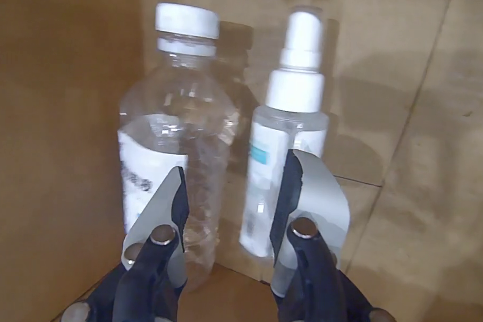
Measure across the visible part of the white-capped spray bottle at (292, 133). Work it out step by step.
Actual size ≈ 3.6 cm
Opposite edges: (252, 125), (324, 140)
Size in pixels = √((324 - 252)² + (140 - 125)²) = 74 px
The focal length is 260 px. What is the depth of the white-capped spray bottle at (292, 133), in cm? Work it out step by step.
Depth = focal length · actual size / size in pixels = 260 · 3.6 / 74 = 12.6 cm
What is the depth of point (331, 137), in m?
0.147
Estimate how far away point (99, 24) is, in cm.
14.7
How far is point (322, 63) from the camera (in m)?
0.134
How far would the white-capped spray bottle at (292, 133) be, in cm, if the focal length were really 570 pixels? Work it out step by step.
Depth = focal length · actual size / size in pixels = 570 · 3.6 / 74 = 27.7 cm
